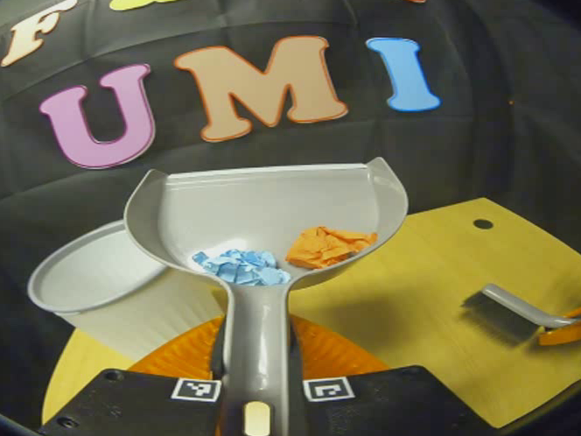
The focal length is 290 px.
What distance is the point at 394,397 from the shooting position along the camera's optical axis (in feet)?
0.20

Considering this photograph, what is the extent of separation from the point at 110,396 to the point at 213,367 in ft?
0.13

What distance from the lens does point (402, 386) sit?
0.214 feet

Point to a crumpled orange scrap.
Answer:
(328,245)

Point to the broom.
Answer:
(513, 311)

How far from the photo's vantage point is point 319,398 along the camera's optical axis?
63 millimetres

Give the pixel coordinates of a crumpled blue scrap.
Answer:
(240, 266)

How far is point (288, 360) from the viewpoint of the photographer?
9.2 cm

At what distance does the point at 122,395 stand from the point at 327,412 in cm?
5.7

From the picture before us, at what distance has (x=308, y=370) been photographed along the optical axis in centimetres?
8.6

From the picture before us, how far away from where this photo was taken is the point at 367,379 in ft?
0.23

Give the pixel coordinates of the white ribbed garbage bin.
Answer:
(101,296)

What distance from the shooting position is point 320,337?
0.364 feet

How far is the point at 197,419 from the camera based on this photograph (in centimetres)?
5.0

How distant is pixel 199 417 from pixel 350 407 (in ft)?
0.13

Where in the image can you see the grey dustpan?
(262,207)

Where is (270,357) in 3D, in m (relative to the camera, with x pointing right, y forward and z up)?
(-0.007, 0.104, -0.066)

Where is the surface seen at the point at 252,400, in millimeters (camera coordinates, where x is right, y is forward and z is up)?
(-12, 87, -81)
